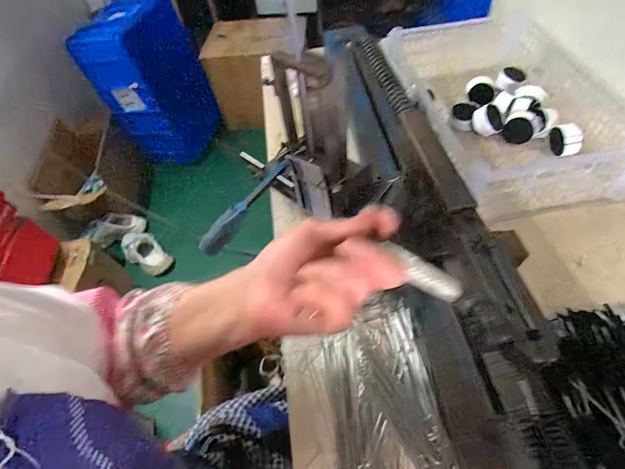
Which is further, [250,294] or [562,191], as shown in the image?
[562,191]

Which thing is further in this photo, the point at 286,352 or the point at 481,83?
the point at 481,83

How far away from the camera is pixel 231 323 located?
0.266 metres

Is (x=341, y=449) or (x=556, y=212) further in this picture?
(x=556, y=212)

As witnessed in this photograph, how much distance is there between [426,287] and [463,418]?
7.25 inches

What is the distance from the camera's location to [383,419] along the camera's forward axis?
0.372 meters

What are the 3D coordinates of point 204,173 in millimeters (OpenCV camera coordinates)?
(-397, -227, 1297)

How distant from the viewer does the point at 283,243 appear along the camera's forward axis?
26.2 centimetres

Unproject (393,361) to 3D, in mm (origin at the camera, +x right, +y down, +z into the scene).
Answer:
(95, 146, 402)

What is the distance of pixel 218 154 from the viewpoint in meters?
1.166

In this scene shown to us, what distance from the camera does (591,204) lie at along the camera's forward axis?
481 millimetres

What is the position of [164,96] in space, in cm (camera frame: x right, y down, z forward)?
(-45.8, -42.9, 108.4)

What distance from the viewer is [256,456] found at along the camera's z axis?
414mm

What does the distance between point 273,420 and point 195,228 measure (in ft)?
3.561

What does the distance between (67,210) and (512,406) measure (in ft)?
4.943

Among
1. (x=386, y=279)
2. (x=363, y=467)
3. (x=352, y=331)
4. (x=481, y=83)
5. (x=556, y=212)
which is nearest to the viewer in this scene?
(x=386, y=279)

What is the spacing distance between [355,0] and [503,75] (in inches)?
74.65

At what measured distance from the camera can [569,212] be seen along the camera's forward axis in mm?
479

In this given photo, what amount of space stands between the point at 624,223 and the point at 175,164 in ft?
4.167

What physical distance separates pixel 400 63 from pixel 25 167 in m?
1.331

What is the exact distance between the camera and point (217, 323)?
27.2cm

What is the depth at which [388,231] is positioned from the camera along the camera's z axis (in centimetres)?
24.9

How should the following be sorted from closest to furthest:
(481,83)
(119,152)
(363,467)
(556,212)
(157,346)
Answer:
(157,346)
(363,467)
(556,212)
(481,83)
(119,152)
